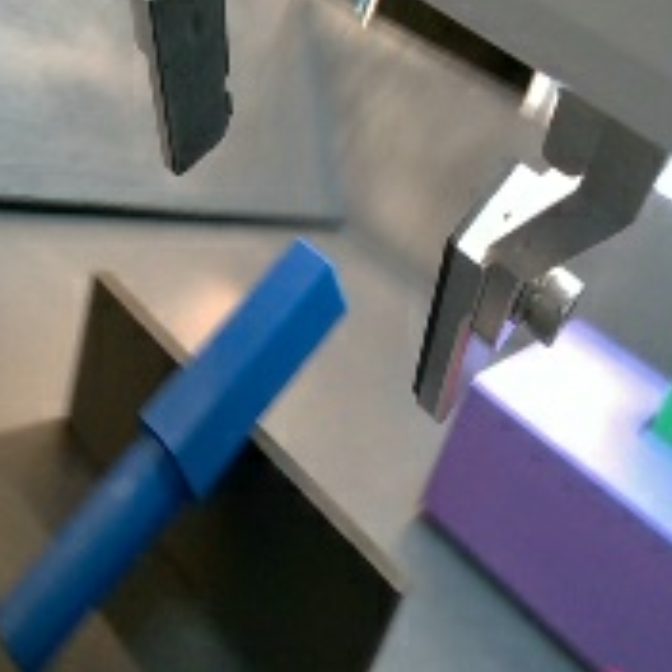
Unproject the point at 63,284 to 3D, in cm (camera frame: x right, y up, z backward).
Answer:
(-13.3, 1.9, -27.9)

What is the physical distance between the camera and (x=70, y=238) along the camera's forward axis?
0.32m

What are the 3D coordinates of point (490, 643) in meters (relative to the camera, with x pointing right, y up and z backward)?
(0.057, -0.086, -0.225)

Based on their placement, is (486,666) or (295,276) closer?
(295,276)

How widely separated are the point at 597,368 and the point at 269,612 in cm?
28.2

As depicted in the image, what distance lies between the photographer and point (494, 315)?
107mm

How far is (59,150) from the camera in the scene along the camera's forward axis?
1.110ft

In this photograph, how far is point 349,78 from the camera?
617mm

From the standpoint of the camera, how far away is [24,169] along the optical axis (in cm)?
31.7

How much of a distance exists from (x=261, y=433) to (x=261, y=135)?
396mm

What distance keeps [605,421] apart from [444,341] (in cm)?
21.1

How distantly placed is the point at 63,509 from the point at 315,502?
78 mm

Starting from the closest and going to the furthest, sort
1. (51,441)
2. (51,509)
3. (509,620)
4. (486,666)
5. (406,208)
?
(51,509) → (51,441) → (486,666) → (509,620) → (406,208)

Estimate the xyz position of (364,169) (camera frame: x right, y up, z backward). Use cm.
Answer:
(2.7, 12.4, -60.7)

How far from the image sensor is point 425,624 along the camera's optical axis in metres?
0.22

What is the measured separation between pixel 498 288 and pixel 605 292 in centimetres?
45.1

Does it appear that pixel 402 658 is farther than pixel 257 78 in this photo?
No

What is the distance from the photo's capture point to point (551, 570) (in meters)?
0.24

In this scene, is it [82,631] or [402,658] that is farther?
[402,658]

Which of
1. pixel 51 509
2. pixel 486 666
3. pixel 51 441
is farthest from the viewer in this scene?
pixel 486 666

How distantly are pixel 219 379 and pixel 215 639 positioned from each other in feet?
0.19

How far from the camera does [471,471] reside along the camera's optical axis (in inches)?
10.04

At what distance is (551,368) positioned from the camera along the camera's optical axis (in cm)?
32.4
